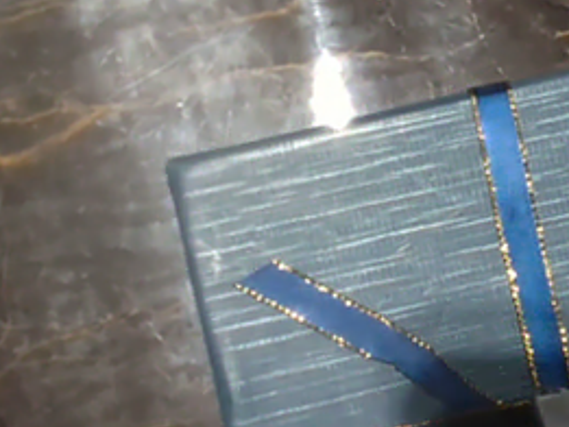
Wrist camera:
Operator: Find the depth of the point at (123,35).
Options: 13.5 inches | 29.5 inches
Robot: 13.5 inches
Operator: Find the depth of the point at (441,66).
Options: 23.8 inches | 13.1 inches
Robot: 13.1 inches
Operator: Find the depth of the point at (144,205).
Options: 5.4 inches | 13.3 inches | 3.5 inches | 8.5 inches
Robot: 13.3 inches
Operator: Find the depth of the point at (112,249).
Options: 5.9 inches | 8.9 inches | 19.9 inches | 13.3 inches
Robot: 13.3 inches
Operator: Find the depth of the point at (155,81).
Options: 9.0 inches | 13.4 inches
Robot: 13.4 inches
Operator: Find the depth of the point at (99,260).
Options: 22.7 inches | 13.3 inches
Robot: 13.3 inches
